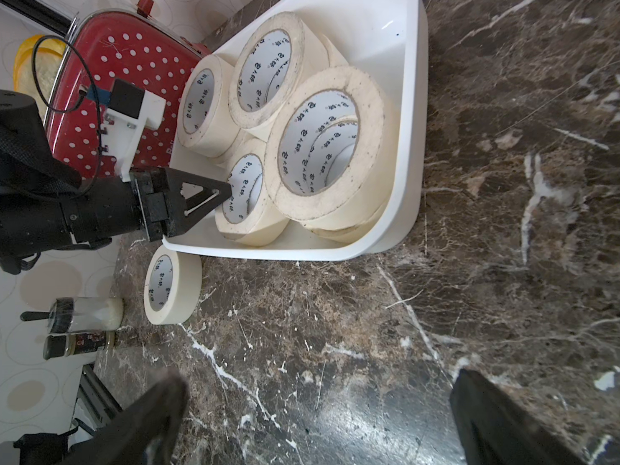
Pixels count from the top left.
If I'm looking through this camera, how far away is the stacked rolls located at column 368, row 108? Report lengths in cm. Digits only.
18.8
If I'm looking through this camera, how far away is the spot at pixel column 321, row 302? Report lengths in cm. Digits only.
28.3
If I'm looking through this camera, how far away is the spot at pixel column 249, row 42? Report lengths in cm. Digits only.
30.1
If I'm looking through this camera, how far away is the spot at pixel column 571, row 119? Report lengths in cm. Digits only.
17.5
If I'm looking through this camera, how far away is the spot at pixel column 335, row 213? Report lengths in cm. Digits only.
19.6
If I'm looking through this camera, how far away is the spot at pixel column 97, row 256? Report lengths in cm. Digits only.
74.5
In three-dimensional space, how far apart are the spot at pixel column 249, row 42 and the stacked rolls located at column 368, row 108? Report lengths in cm. Digits only.
19.0
What's the distance to the spot at pixel column 581, row 255 from the camera position? Report lengths in cm. Digits only.
16.2
